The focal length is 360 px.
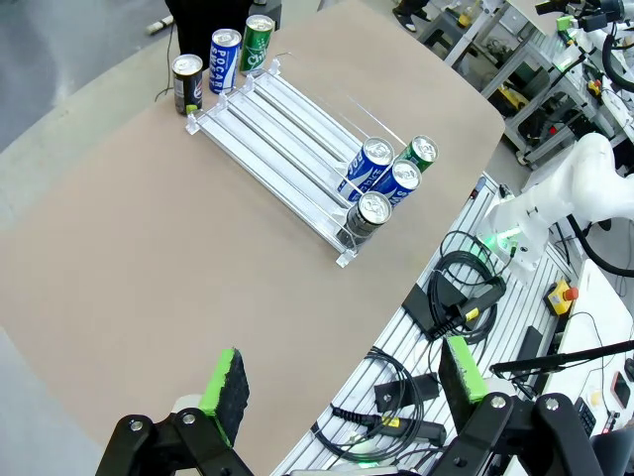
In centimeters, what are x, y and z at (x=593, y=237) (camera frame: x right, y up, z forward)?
(222.5, 3.7, 227.5)

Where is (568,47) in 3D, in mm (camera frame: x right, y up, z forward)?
(1801, 1395, 1836)

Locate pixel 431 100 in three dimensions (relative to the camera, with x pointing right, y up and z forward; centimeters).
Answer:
(29.0, 35.7, 82.8)

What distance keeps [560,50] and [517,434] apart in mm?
2624

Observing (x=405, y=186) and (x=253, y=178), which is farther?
(x=253, y=178)

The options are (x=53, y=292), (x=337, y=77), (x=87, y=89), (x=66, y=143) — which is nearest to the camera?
(x=53, y=292)

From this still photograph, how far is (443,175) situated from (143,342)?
67.3cm

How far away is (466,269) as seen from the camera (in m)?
0.868

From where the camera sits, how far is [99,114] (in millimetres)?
1488

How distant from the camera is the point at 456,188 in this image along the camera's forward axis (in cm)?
74.8

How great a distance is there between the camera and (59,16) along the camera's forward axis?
1.606 m

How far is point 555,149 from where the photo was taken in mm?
2017

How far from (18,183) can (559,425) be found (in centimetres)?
192.2

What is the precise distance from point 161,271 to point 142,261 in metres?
0.037

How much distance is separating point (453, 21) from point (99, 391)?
8.404ft

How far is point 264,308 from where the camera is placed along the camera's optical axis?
1.809 feet

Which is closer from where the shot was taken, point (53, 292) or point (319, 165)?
point (53, 292)

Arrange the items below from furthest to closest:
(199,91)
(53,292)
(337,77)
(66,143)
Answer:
(66,143) → (337,77) → (199,91) → (53,292)

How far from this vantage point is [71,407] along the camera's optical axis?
0.412 meters

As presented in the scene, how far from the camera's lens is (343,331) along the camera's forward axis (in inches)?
22.64

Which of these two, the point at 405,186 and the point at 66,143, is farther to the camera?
the point at 66,143

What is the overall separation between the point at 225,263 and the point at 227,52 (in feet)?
1.195

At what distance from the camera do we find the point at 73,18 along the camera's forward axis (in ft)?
5.354
